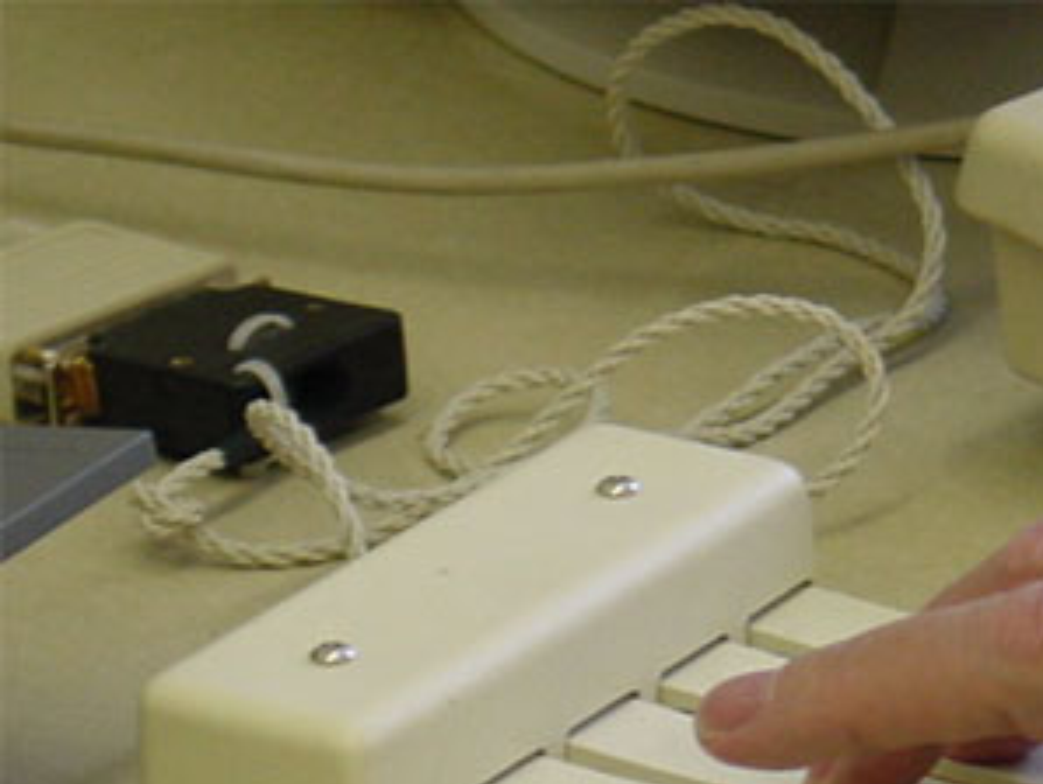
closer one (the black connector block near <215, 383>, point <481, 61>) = the black connector block near <215, 383>
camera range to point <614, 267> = 80.9 cm
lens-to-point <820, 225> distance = 81.7 cm
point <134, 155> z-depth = 83.9 cm
